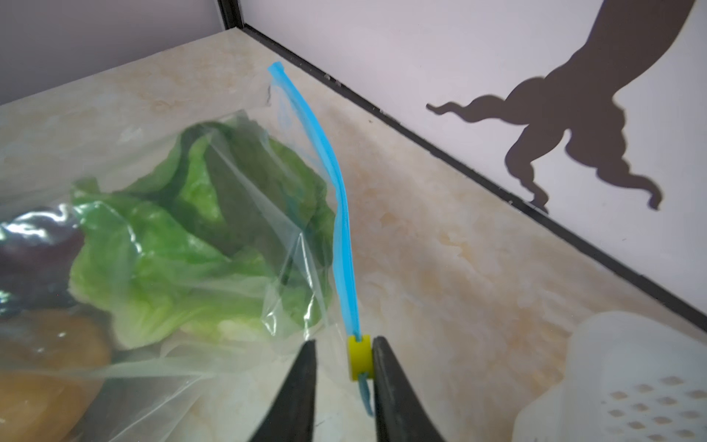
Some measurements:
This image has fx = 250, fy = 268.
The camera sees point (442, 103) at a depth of 32.9 cm.
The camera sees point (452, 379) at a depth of 19.2 cm.
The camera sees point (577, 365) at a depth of 11.8 cm.
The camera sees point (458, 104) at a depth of 31.6 cm.
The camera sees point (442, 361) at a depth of 19.9 cm.
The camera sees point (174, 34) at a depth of 47.8 cm.
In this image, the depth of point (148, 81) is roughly 37.9 cm.
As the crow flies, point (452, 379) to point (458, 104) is 28.6 cm.
